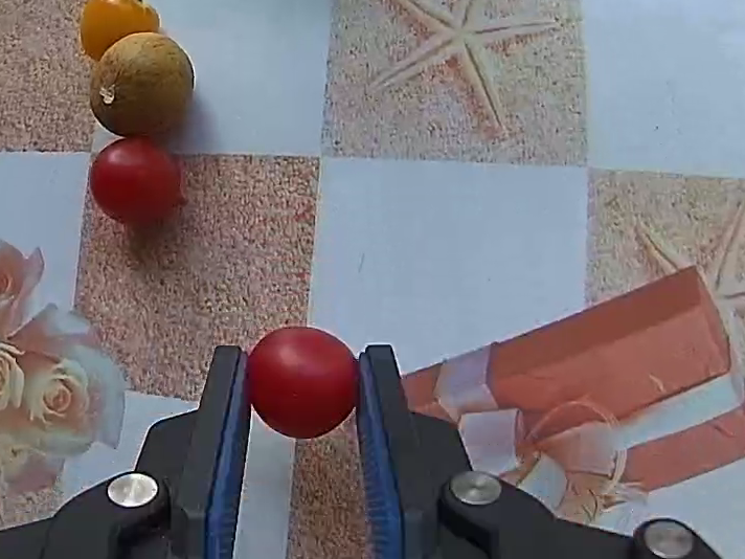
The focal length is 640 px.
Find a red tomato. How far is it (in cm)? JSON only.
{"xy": [135, 180], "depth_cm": 14.8}
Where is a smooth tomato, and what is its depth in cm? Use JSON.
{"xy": [302, 382], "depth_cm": 10.9}
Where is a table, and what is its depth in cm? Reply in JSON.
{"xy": [682, 37], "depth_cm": 14.0}
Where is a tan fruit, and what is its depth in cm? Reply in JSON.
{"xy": [143, 84], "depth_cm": 14.7}
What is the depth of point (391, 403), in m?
0.10
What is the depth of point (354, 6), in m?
0.16
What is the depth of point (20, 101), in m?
0.18
